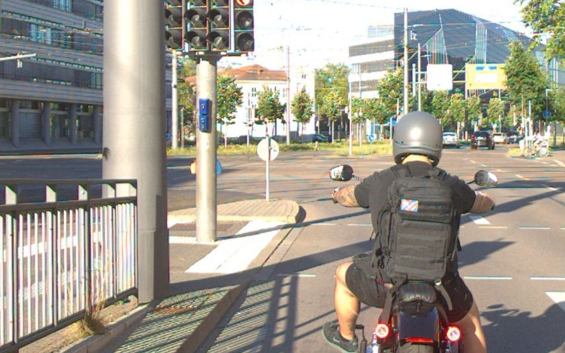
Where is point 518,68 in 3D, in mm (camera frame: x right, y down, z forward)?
(16570, -7235, 72743)

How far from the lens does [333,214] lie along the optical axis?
1900 centimetres

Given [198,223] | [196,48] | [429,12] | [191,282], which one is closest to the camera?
[191,282]

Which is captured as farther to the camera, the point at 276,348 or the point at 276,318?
the point at 276,318

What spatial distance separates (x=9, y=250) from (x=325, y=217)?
6583 mm

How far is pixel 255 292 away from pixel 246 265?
76.8 inches

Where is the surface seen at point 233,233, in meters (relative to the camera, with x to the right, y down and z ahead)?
(-0.70, 0.78, 15.47)

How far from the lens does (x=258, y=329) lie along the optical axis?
8373mm

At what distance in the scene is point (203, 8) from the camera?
13.8 m

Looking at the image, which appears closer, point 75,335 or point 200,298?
point 75,335

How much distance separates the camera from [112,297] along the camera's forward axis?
7.69 metres

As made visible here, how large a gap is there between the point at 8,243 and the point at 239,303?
5719 millimetres

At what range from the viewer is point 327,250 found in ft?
44.1

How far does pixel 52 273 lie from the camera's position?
6.05m

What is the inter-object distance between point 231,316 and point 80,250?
2146 mm

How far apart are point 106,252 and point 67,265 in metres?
0.56

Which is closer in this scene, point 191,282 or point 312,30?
point 191,282

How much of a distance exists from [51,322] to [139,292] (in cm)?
248

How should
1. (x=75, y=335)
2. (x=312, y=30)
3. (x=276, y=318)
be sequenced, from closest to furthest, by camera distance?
1. (x=75, y=335)
2. (x=276, y=318)
3. (x=312, y=30)

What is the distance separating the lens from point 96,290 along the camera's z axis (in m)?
7.21

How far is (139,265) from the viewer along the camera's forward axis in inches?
337

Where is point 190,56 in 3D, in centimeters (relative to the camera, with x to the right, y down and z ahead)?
(-121, -152, 1410)

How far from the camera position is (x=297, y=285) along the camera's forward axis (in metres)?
10.4
